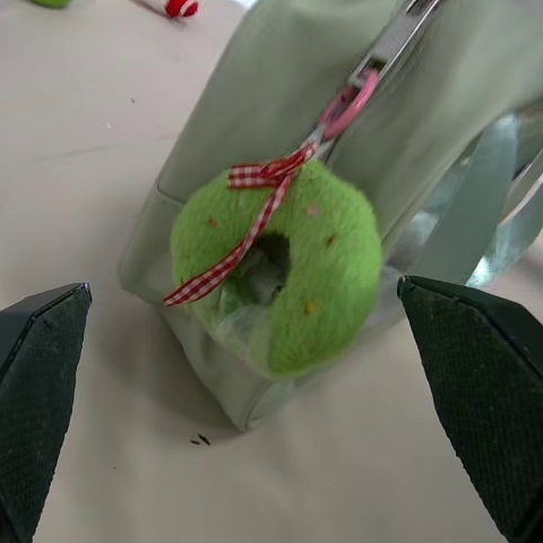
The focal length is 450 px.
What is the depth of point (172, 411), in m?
0.185
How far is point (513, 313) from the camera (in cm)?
7.4
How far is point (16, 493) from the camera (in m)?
0.064
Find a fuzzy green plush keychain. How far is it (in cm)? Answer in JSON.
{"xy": [289, 300], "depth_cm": 11.9}
